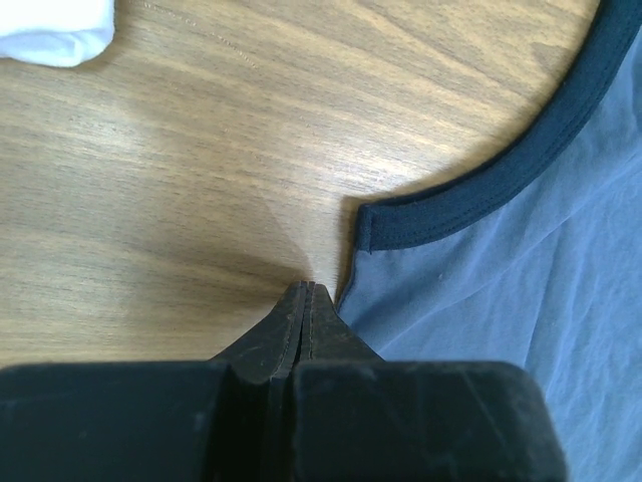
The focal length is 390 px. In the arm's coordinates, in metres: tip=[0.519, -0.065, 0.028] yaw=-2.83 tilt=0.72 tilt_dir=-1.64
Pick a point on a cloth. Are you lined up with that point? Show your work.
Cloth: at (47, 32)
Going straight down, the gripper lands at: (305, 285)
Error right in the image ≈ -0.068 m
Error up in the image ≈ 0.079 m
Image right, in the arm's axes = (cos(yaw), sin(yaw)) = (cos(-2.83), sin(-2.83)) = (-0.952, -0.307)
Image up, in the arm's axes = (-sin(yaw), cos(yaw)) = (0.307, -0.952)
Move = error right × image right + error up × image up = -0.068 × (-0.952, -0.307) + 0.079 × (0.307, -0.952) = (0.089, -0.054) m
Target = tip + move = (0.519, -0.065) + (0.089, -0.054) = (0.608, -0.119) m
Distance to move = √(0.089² + (-0.054)²) = 0.104 m
Lined up (within 0.02 m)? 0.104 ≥ 0.02, so no
